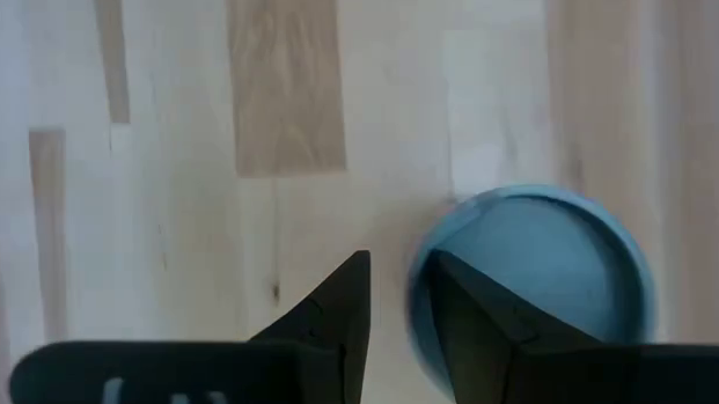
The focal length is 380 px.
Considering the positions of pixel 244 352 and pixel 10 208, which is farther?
pixel 10 208

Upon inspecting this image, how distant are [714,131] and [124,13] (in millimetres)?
253

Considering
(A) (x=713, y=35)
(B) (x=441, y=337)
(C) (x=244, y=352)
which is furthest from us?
(A) (x=713, y=35)

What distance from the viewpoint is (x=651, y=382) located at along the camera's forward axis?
0.115ft

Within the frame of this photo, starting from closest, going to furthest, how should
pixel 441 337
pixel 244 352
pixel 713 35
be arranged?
1. pixel 244 352
2. pixel 441 337
3. pixel 713 35

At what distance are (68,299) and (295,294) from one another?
0.316 ft

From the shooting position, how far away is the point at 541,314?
68 mm

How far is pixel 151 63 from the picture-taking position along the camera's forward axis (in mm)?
159

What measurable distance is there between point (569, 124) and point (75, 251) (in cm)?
21.5

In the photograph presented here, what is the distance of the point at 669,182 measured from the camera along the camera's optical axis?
6.17 inches

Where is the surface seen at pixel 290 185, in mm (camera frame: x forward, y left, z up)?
(159, 29, 7)

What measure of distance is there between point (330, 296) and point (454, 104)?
11.0 centimetres

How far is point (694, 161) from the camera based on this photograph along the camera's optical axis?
0.156 m

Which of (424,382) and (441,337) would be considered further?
(424,382)

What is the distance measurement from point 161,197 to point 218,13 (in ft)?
0.263

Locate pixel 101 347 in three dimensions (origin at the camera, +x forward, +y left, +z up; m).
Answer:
(0.037, 0.025, -0.014)

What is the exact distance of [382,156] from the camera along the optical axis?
158 mm

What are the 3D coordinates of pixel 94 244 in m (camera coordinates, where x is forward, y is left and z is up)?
(0.161, 0.112, -0.018)

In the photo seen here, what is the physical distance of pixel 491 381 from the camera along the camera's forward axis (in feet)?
0.217

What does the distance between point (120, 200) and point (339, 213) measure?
0.092m

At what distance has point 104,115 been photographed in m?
0.160

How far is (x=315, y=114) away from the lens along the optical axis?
0.520ft

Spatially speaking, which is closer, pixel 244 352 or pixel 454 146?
pixel 244 352
